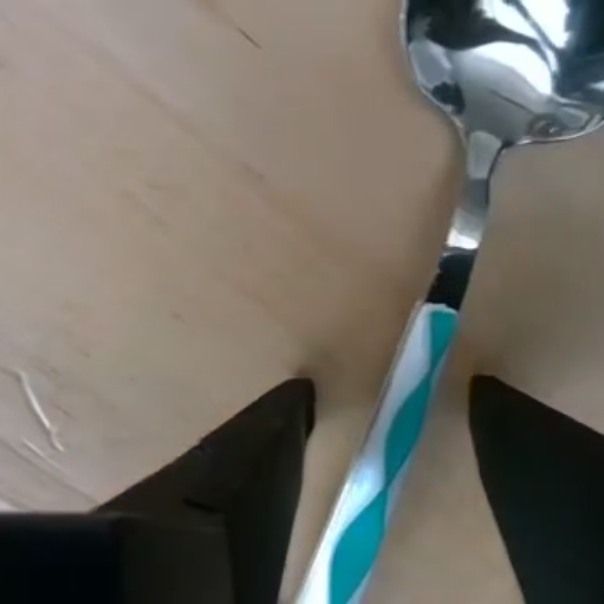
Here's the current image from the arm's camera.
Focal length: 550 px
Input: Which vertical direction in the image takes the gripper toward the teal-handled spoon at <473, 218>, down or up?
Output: up
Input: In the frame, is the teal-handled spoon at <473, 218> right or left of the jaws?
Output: right
